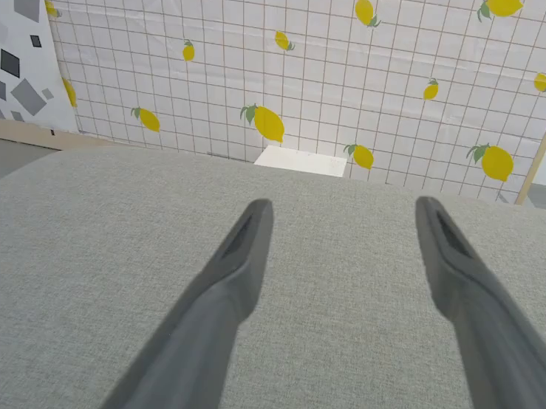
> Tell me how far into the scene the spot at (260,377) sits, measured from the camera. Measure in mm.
Estimated at 217 mm.
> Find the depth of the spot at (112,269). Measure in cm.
The camera is 29.0 cm from the spot at (112,269).
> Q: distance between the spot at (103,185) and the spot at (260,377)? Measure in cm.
Roughly 26.6 cm.
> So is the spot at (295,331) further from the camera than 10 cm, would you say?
yes
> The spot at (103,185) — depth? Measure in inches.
Close to 15.5 in.
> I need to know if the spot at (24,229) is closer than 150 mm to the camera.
no
